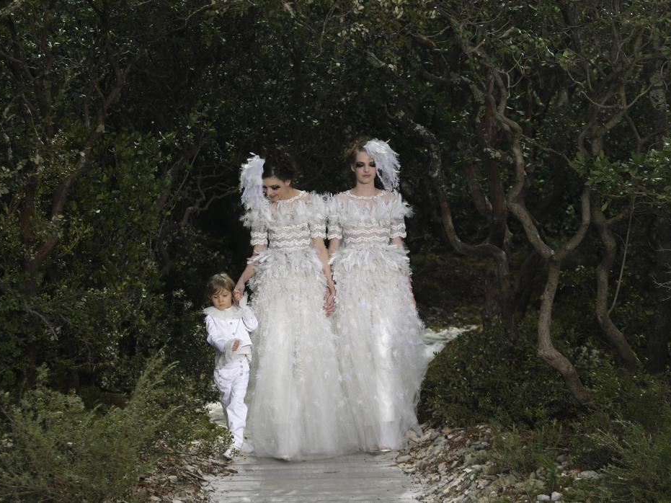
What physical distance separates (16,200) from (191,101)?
2881mm

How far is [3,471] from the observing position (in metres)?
5.30

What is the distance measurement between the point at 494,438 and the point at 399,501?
0.96 metres

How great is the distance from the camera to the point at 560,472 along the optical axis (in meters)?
6.23

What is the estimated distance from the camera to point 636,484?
18.2ft

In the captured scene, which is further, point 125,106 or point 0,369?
point 125,106

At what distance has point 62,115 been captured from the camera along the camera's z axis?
834 centimetres

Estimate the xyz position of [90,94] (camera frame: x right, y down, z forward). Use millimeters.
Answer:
(-1977, -1265, 7823)

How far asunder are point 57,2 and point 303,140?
330 cm

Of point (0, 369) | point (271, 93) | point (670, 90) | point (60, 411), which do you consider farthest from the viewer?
point (271, 93)

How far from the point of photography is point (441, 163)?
998cm

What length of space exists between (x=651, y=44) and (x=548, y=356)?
317 cm

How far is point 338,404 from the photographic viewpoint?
775 centimetres

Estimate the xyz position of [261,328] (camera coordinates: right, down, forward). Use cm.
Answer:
(-60, 63, 785)

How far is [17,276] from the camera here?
7444mm

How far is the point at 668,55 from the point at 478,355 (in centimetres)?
301

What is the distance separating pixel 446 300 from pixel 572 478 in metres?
10.8

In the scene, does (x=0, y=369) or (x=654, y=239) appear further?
(x=654, y=239)

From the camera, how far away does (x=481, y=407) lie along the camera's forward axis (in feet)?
26.6

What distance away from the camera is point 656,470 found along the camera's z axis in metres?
5.48

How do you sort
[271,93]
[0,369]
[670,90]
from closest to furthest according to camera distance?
[0,369]
[670,90]
[271,93]

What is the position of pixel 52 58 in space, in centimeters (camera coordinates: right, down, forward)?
(-204, -139, 698)

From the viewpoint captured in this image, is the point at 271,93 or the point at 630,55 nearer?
the point at 630,55
